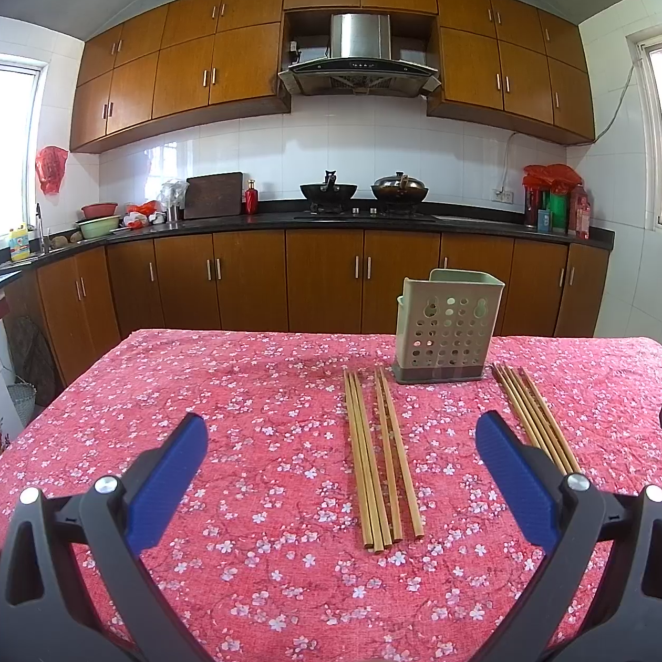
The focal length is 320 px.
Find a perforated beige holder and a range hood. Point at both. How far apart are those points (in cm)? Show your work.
Perforated beige holder: at (449, 312), depth ≈ 38.4 cm
Range hood: at (361, 65), depth ≈ 125.6 cm
Gap across the image ≈ 132.5 cm
Depth gap = 125.6 - 38.4 = 87.2 cm
Distance = sqrt(gap across the image^2 + depth gap^2) = sqrt(132.5^2 + 87.2^2) = 158.6 cm
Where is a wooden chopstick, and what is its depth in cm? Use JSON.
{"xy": [388, 397], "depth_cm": 38.3}
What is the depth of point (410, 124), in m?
1.75
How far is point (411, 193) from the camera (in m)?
1.58
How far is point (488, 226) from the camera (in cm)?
151.7
